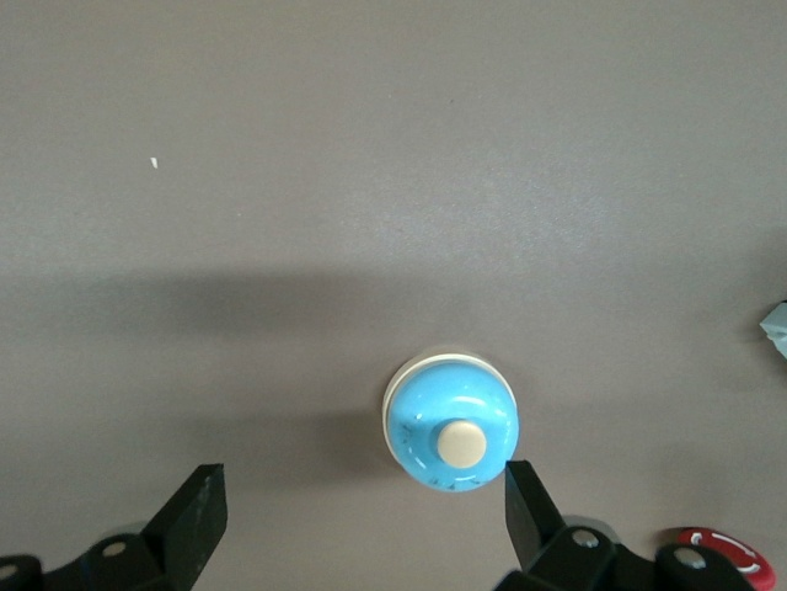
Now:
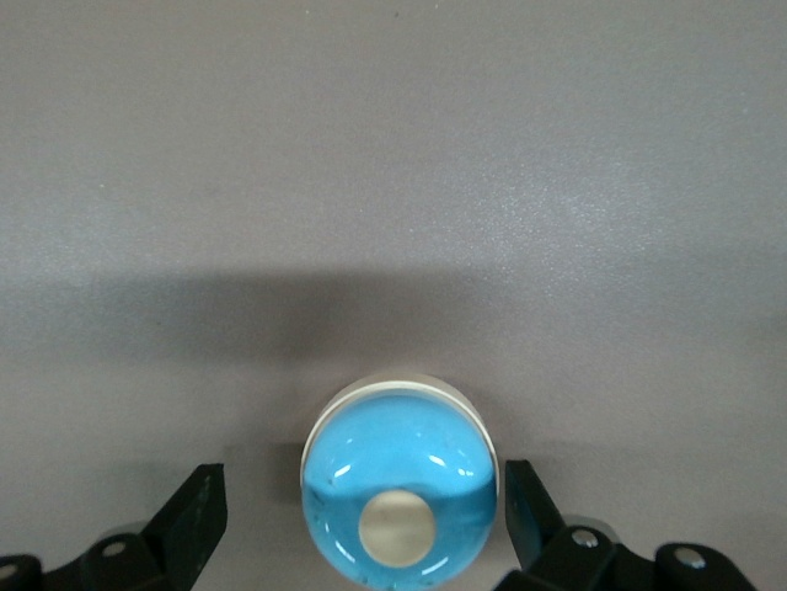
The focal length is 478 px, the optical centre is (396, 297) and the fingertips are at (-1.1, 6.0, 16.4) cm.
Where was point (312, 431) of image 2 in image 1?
[390, 392]
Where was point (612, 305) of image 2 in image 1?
[593, 304]
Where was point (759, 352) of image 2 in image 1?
[686, 336]
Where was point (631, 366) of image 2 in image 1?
[604, 345]
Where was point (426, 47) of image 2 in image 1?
[467, 121]
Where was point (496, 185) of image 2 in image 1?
[504, 211]
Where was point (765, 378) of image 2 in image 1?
[690, 353]
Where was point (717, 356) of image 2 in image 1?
[660, 338]
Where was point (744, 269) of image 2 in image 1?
[678, 279]
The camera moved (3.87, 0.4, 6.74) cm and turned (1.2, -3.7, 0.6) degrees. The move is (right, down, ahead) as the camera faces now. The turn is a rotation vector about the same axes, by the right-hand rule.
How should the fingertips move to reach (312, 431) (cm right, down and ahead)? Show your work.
Same point in image 1: (390, 392)
Lens distortion: small
Without the rotation = (390, 392) rotated by (-1.2, 3.7, -0.6) degrees = (422, 402)
Disparity in x = 422 - 312 = 110 px
Pixels from centre = 422 - 396 = 26 px
Depth = (focal length · move right - pixels from centre · move ahead) / disparity = (478 · 3.87 - 26 · 6.74) / 110 = (1849.86 - 175.24) / 110 = 1674.62 / 110 = 15.2 cm
Right of the camera = (x - centre x) · depth / focal length = (312 - 396) · 15.2 / 478 = -2.7 cm
Down from the camera = (y - centre y) · depth / focal length = (431 - 297) · 15.2 / 478 = 4.3 cm
From the fingertips = (right, down, depth) - fingertips = (-2.7, 4.3, 15.2) - (-1.1, 6.0, 16.4) = (-1.6, -1.7, -1.2) cm
Between the fingers? maybe
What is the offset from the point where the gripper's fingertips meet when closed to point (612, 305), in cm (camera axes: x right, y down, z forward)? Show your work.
Same point in image 1: (593, 304)
Lens distortion: small
Without the rotation = (593, 304) rotated by (-1.2, 3.7, -0.6) degrees = (630, 312)
Disparity in x = 630 - 612 = 18 px
Pixels from centre = 630 - 396 = 234 px
Depth = (focal length · move right - pixels from centre · move ahead) / disparity = (478 · 3.87 - 234 · 6.74) / 18 = (1849.86 - 1577.16) / 18 = 272.7 / 18 = 15.1 cm
Right of the camera = (x - centre x) · depth / focal length = (612 - 396) · 15.1 / 478 = 6.8 cm
Down from the camera = (y - centre y) · depth / focal length = (305 - 297) · 15.1 / 478 = 0.3 cm
From the fingertips = (right, down, depth) - fingertips = (6.8, 0.3, 15.1) - (-1.1, 6.0, 16.4) = (7.9, -5.7, -1.3) cm
Between the fingers? no
